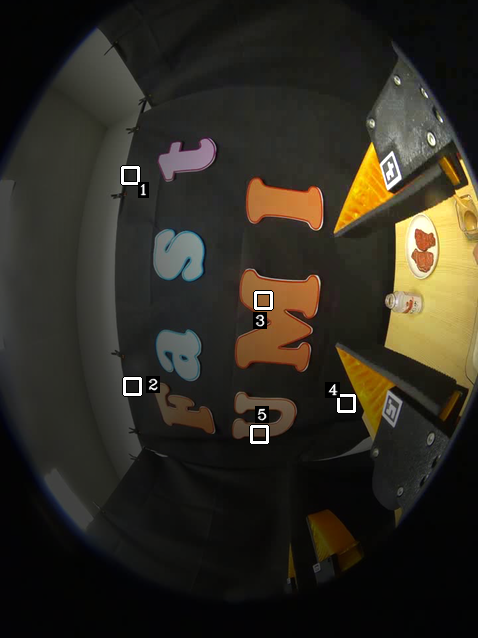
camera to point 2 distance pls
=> 92.9cm
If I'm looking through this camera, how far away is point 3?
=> 74.0cm
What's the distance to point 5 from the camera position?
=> 89.8cm
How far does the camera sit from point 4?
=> 80.6cm
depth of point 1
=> 70.2cm
